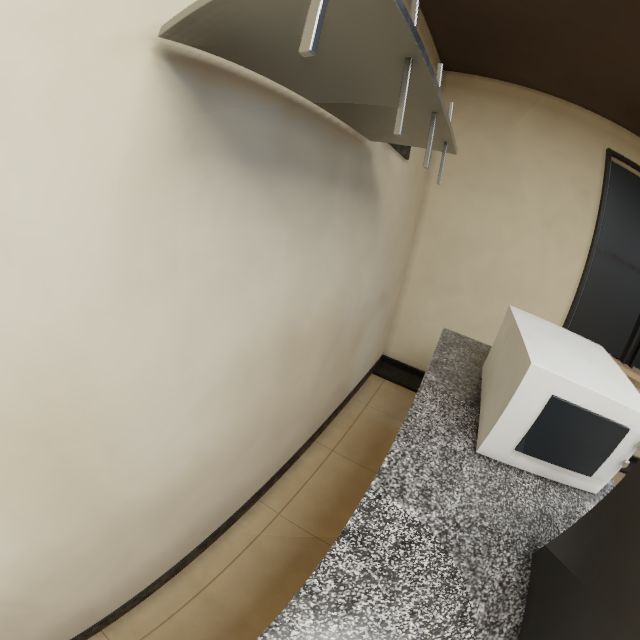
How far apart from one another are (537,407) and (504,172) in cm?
203.5

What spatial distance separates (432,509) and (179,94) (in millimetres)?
1059

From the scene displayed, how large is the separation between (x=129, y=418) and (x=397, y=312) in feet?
7.952

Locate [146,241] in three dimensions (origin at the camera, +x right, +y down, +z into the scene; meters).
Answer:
(-0.316, -0.143, 0.422)

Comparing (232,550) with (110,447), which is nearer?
(110,447)

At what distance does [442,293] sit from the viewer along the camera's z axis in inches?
90.89

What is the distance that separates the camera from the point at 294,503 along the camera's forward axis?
1322mm

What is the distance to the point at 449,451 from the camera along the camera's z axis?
0.736m

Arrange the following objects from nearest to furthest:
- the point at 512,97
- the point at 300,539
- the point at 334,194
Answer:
the point at 334,194 < the point at 300,539 < the point at 512,97

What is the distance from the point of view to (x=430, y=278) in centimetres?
232.8

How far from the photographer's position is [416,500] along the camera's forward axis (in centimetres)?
57.5

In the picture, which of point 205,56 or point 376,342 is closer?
point 205,56

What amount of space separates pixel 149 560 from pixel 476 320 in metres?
2.744

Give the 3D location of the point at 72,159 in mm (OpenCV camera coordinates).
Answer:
(-366, -237, 242)

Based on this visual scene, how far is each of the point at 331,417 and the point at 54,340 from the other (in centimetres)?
182.3

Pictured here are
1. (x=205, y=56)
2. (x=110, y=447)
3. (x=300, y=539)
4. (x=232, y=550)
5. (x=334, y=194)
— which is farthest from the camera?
(x=300, y=539)

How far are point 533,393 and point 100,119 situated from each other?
1.107m

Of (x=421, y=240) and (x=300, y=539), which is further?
(x=421, y=240)

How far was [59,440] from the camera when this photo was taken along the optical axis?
335 mm

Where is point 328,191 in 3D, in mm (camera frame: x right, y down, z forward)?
(29, -441, 880)

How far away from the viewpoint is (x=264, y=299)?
2.635 feet

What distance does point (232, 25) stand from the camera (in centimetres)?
22.5

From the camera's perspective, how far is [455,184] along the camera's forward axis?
1949 mm
